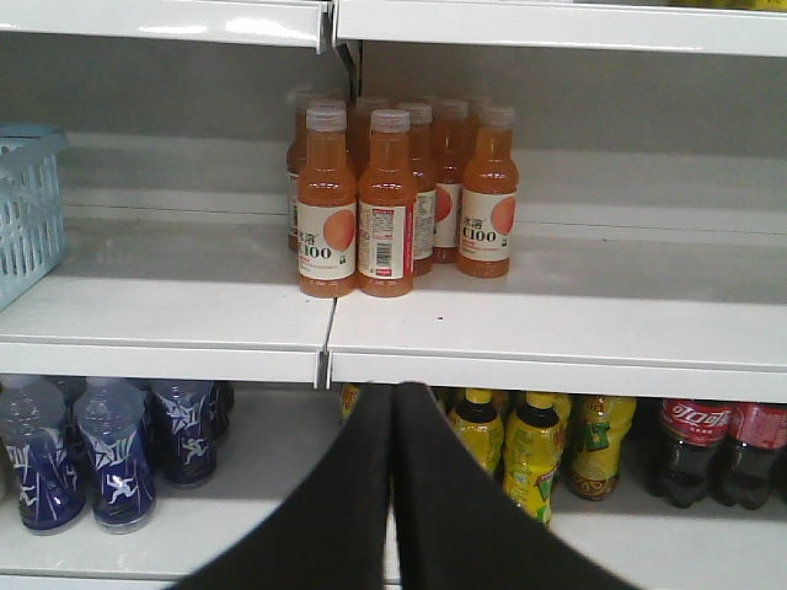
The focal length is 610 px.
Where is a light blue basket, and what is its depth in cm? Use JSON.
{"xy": [31, 212], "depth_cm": 63.2}
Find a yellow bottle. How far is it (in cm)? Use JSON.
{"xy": [534, 449], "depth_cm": 68.2}
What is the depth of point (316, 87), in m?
0.807
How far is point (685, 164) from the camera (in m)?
0.835
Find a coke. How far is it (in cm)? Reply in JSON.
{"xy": [692, 430], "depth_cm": 75.3}
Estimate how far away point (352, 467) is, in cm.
8.4
